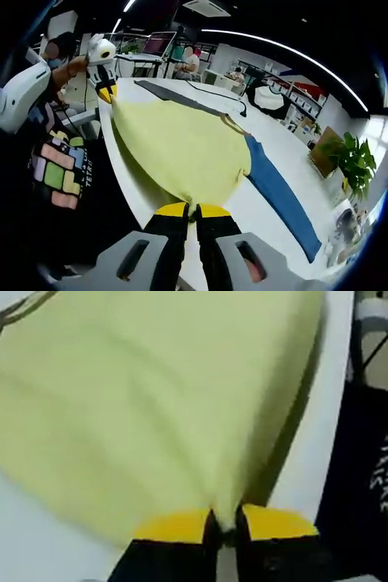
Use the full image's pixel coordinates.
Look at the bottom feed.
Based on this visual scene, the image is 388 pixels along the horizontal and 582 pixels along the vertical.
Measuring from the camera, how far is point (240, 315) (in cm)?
26.6

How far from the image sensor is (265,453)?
0.561ft

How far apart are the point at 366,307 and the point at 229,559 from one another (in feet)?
1.33

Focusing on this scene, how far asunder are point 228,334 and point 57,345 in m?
0.17

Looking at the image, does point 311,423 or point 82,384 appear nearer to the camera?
point 311,423

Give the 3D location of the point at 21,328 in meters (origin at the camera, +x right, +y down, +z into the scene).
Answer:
(-0.212, -0.116, 0.315)

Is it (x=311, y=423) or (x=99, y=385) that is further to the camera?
(x=99, y=385)

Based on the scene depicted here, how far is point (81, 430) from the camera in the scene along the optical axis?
0.21 m

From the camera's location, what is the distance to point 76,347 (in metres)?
0.27

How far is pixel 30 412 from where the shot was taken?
0.732ft

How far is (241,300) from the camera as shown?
0.28 metres

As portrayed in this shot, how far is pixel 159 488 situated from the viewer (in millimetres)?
173

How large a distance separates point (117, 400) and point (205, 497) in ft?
0.33

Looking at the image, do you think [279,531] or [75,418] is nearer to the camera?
[279,531]

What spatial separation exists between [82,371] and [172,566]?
8.20 inches

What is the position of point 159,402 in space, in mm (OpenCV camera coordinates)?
(-24, -23, 213)

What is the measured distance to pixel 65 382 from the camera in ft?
0.79

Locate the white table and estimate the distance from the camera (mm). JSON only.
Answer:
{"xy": [28, 572], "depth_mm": 148}
